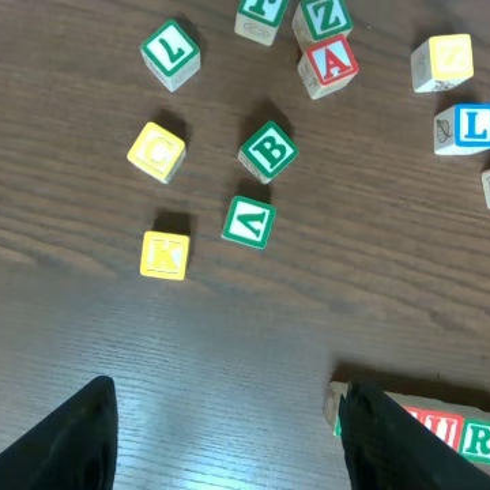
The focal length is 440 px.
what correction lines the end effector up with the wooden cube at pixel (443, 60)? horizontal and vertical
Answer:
Right 5.9 inches, up 2.1 inches
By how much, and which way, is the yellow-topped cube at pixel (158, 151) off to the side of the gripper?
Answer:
Left 1.8 inches
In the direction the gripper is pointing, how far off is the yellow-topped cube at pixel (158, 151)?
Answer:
8.9 inches
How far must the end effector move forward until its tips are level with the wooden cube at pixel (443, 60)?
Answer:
10.3 inches
